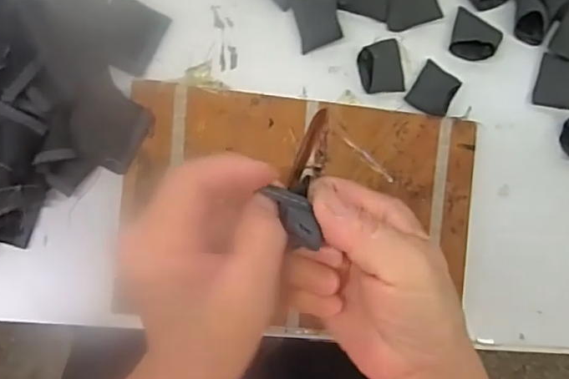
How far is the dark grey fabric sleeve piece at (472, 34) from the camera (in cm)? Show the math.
Opposite edges: (453, 27), (497, 49)
Actual size ≈ 4.0 cm
Size in the image = √((497 - 453)² + (49 - 27)²) = 49 px
Focal length ≈ 540 px
Distance = focal length · actual size / size in the image = 540 · 4.0 / 49 = 44.1 cm
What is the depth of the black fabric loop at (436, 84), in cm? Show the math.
Opposite edges: (446, 71), (421, 111)
Actual size ≈ 3.8 cm
Size in the image = √((446 - 421)² + (111 - 71)²) = 47 px
Distance = focal length · actual size / size in the image = 540 · 3.8 / 47 = 43.7 cm
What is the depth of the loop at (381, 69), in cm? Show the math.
Opposite edges: (381, 40), (380, 93)
Actual size ≈ 4.2 cm
Size in the image = √((381 - 380)² + (93 - 40)²) = 53 px
Distance = focal length · actual size / size in the image = 540 · 4.2 / 53 = 42.8 cm
